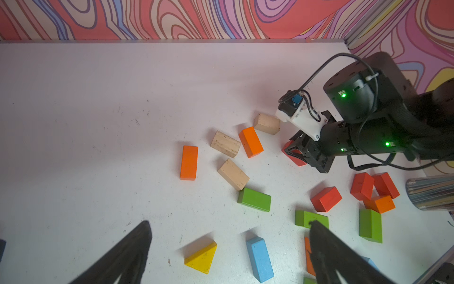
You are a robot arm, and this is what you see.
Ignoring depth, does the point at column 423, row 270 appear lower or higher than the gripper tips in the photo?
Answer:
lower
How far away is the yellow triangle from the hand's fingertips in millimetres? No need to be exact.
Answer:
219
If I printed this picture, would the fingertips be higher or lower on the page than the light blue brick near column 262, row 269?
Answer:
higher
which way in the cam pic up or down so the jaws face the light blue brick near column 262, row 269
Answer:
down
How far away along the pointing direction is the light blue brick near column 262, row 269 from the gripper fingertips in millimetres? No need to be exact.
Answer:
89
